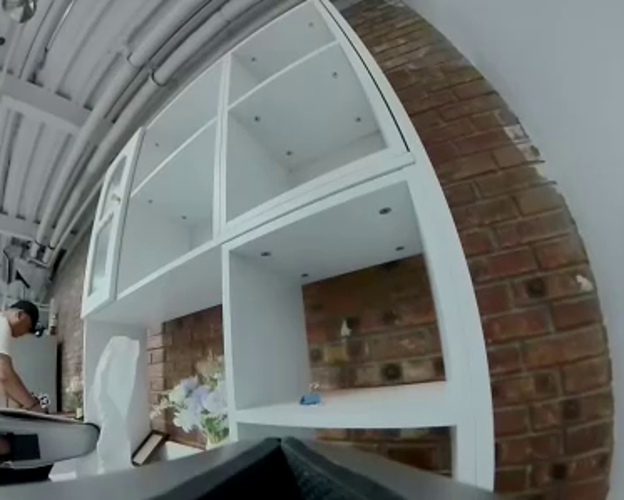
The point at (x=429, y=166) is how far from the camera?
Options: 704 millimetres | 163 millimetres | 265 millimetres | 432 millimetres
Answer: 265 millimetres
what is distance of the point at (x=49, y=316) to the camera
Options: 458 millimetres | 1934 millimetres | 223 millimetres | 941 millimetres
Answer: 1934 millimetres
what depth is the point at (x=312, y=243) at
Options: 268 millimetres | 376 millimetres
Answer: 376 millimetres
